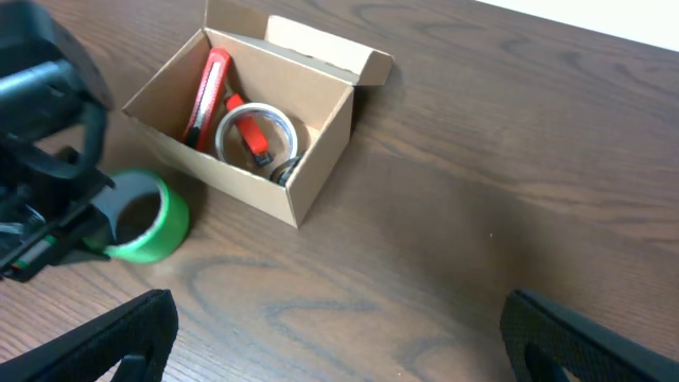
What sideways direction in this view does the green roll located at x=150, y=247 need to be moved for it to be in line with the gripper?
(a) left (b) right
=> (b)
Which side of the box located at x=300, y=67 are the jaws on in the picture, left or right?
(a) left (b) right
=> (b)
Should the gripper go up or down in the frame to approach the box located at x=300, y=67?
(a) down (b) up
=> (b)
